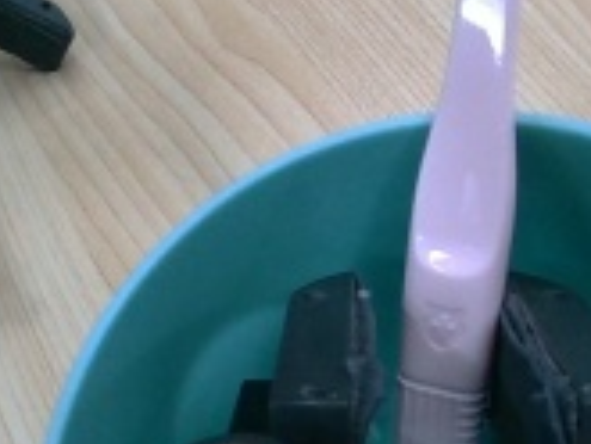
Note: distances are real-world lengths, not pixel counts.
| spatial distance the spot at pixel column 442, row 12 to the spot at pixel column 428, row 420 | 18 centimeters |
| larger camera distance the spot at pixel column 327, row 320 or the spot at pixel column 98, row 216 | the spot at pixel column 98, row 216 |
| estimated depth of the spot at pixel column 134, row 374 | 10 centimeters |
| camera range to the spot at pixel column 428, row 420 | 9 centimeters |
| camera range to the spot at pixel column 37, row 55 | 27 centimeters |
